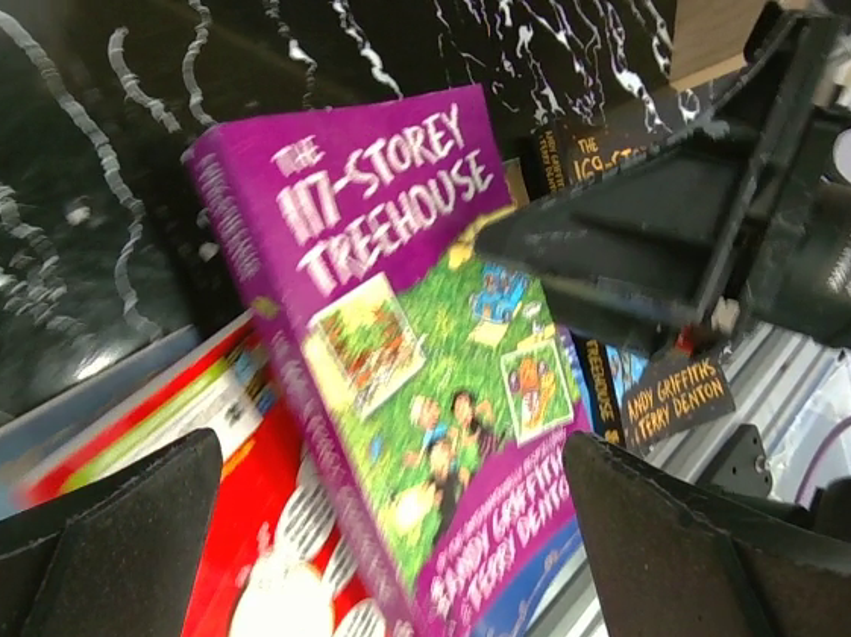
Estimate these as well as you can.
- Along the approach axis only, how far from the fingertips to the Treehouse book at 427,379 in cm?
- roughly 6.1 cm
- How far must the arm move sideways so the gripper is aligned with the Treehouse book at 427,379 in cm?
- right by 1.0 cm
